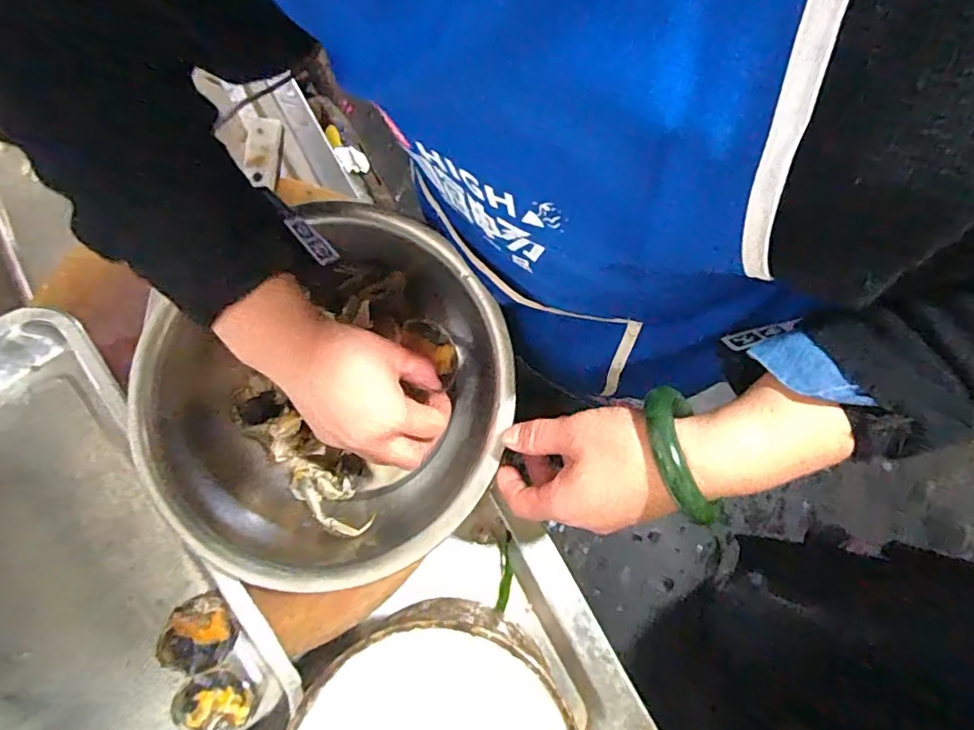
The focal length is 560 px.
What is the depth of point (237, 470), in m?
0.401
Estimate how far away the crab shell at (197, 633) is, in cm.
44.0
